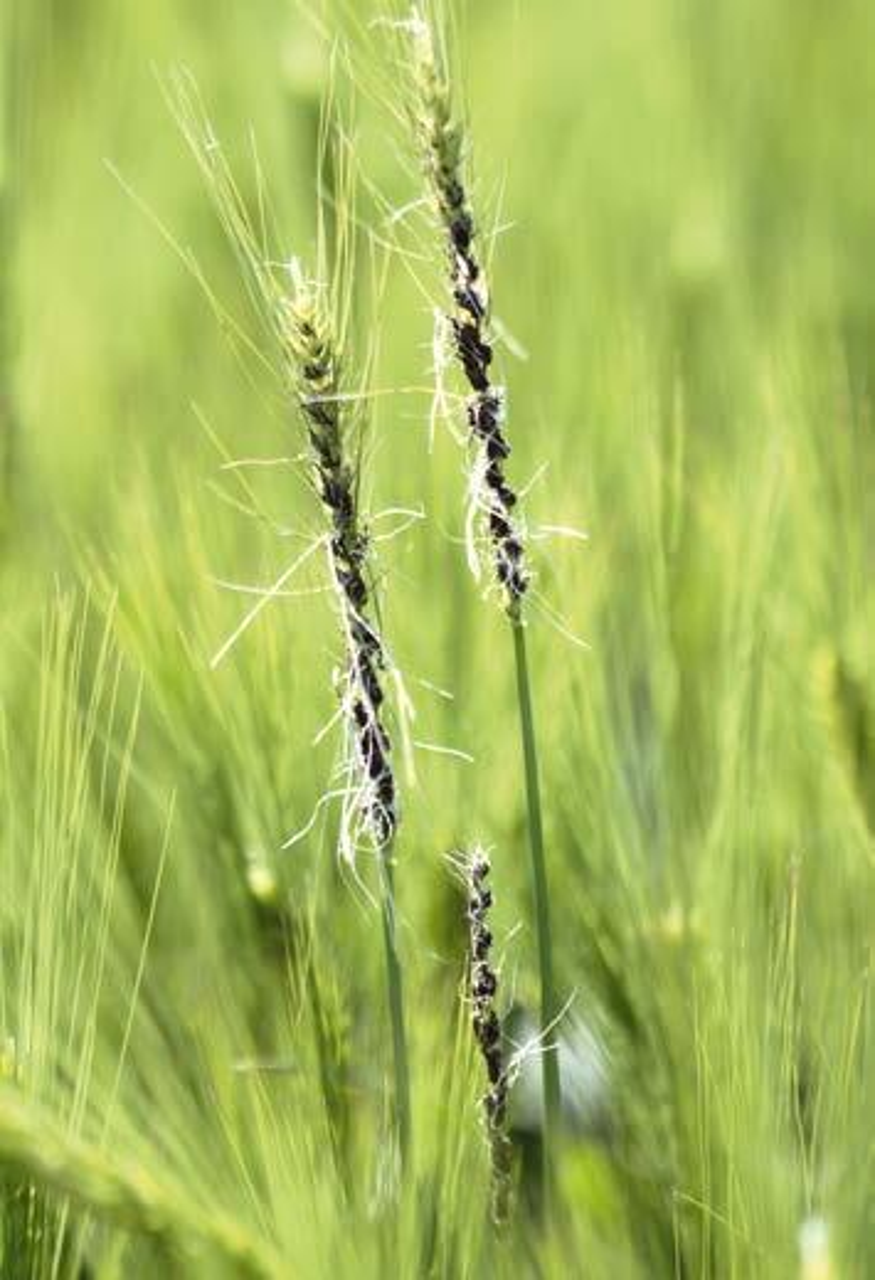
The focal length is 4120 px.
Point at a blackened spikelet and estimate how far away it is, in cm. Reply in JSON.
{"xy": [467, 309], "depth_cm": 61.7}
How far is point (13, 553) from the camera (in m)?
0.860
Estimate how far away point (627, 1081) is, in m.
0.731
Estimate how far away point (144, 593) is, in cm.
75.4
